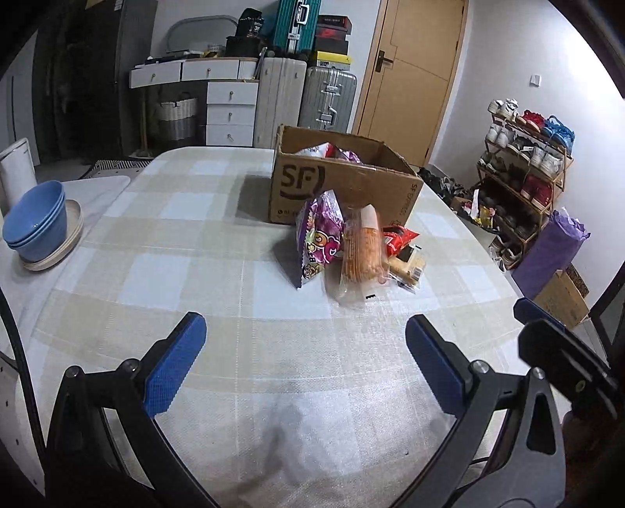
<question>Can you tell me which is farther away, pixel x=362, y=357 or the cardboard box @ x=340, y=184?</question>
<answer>cardboard box @ x=340, y=184</answer>
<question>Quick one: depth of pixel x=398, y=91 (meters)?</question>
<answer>1.972</answer>
